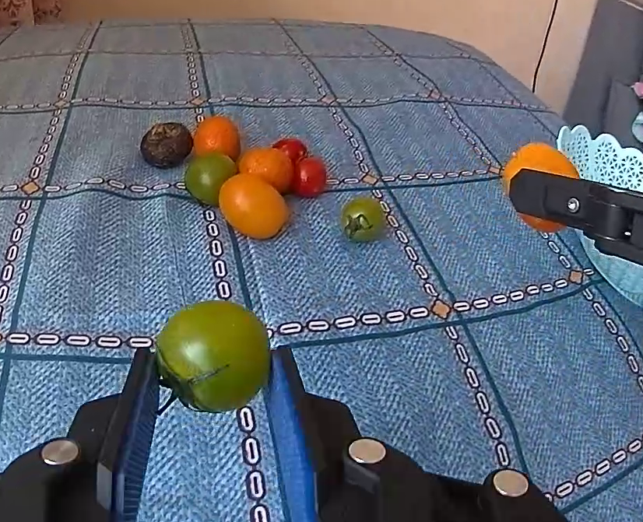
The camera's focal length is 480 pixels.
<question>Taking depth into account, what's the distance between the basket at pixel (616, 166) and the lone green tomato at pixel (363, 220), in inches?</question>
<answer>Measured point to point, the basket at pixel (616, 166) and the lone green tomato at pixel (363, 220) are 11.4 in apart.</answer>
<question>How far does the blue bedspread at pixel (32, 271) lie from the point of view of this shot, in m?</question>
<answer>The z-distance from the camera to the blue bedspread at pixel (32, 271) is 0.237 m.</answer>
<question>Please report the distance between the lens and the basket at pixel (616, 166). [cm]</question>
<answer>The camera is separated from the basket at pixel (616, 166) by 39.9 cm.</answer>
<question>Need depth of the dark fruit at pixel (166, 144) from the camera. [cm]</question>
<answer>The dark fruit at pixel (166, 144) is at a depth of 32.4 cm.</answer>
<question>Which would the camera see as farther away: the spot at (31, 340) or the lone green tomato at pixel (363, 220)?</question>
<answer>Between the spot at (31, 340) and the lone green tomato at pixel (363, 220), the object deeper in the scene is the lone green tomato at pixel (363, 220).</answer>
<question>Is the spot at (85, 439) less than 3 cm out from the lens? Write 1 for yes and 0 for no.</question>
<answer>0</answer>
